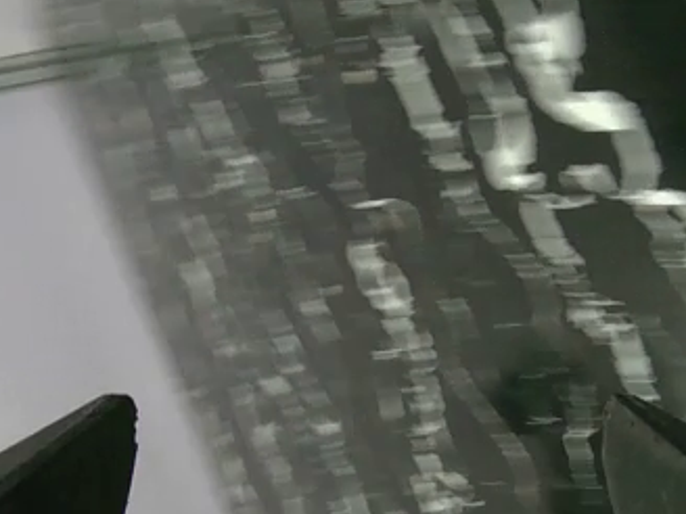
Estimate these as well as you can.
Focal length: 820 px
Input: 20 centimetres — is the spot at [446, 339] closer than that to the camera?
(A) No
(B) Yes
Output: (A)
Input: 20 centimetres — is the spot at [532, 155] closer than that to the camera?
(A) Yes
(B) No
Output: (B)
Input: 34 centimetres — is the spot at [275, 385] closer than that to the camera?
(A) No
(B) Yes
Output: (A)
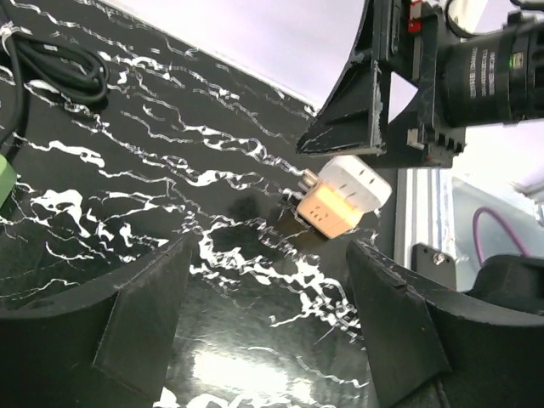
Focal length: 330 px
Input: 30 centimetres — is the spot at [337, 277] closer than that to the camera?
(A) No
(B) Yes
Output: (A)
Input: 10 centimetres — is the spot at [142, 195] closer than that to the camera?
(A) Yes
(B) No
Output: (B)
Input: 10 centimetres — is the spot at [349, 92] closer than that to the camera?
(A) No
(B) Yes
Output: (A)
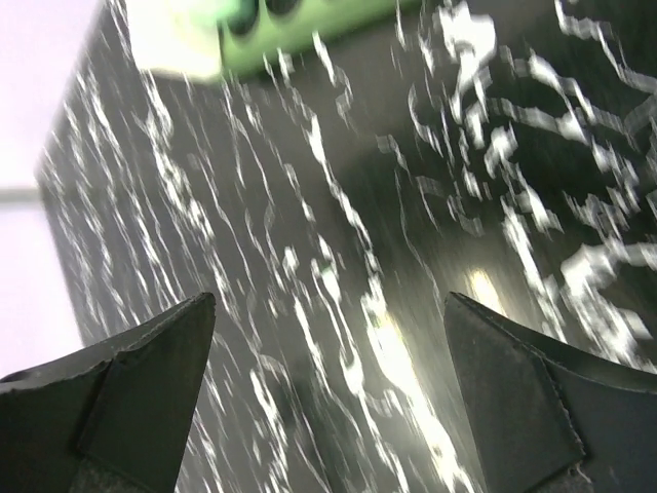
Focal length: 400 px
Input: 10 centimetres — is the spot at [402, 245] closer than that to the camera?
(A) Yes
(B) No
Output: (B)
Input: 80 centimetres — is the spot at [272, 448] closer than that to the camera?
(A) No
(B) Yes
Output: (B)
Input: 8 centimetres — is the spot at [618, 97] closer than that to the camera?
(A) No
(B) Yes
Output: (A)
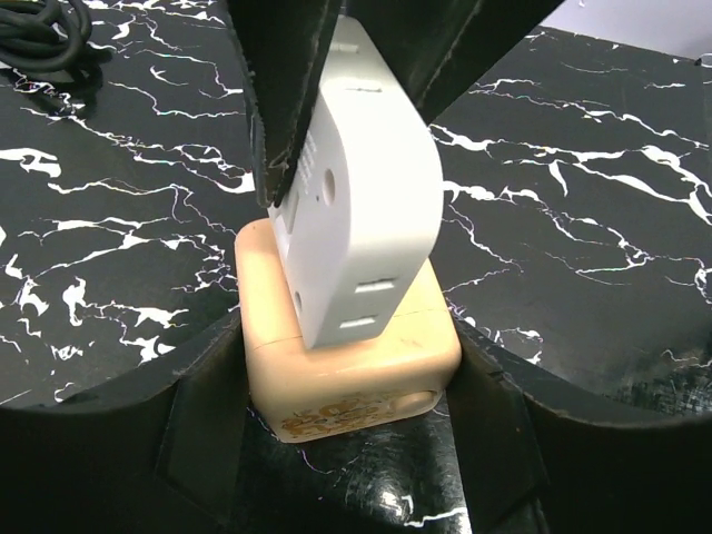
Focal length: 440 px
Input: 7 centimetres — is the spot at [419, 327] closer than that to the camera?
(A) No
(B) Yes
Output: (A)
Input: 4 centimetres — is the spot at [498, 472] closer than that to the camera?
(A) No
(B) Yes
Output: (A)
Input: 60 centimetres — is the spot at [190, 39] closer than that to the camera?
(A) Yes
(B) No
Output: (A)
